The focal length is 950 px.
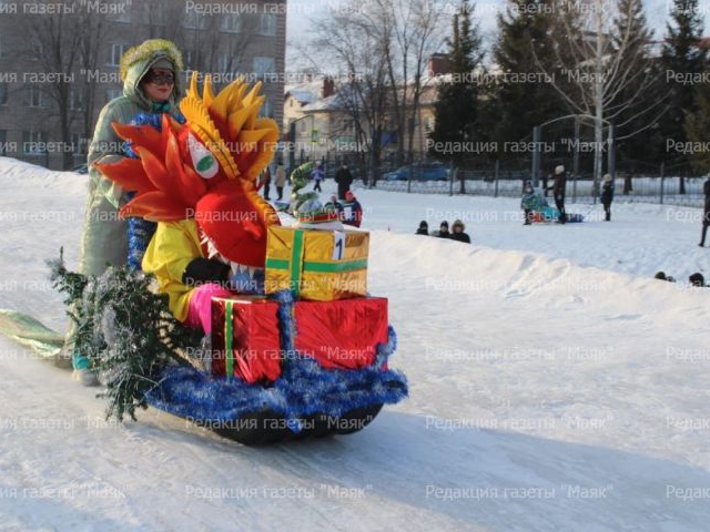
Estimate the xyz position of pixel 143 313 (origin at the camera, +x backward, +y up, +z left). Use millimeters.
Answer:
(-5934, -296, 1325)

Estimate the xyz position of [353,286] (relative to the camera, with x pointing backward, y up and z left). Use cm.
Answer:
(-564, -12, 1)

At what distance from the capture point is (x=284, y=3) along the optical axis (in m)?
56.3

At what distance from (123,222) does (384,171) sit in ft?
135

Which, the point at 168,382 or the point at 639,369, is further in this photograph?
the point at 639,369

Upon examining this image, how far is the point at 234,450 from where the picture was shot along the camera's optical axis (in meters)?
5.78

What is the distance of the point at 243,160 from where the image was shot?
20.4 ft

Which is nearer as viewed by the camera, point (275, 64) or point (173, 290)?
point (173, 290)

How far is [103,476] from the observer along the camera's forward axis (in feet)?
17.2

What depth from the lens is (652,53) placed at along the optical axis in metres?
48.1

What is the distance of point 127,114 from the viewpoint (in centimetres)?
712

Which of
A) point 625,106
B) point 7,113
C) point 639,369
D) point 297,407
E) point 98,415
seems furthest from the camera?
point 7,113

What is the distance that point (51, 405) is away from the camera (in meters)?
6.63

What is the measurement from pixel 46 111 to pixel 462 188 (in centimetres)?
2763

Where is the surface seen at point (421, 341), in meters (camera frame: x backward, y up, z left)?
(-9.73, -0.78, -0.68)

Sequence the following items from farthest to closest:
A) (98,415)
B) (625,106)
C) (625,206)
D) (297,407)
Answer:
1. (625,106)
2. (625,206)
3. (98,415)
4. (297,407)

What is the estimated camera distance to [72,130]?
177 ft

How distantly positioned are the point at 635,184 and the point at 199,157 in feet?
108

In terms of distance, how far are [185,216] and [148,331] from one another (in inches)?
30.2

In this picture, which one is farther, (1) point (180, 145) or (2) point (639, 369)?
(2) point (639, 369)

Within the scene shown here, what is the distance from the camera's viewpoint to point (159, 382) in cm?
590

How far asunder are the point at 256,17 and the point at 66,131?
1148cm

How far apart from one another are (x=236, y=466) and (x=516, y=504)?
5.29 ft
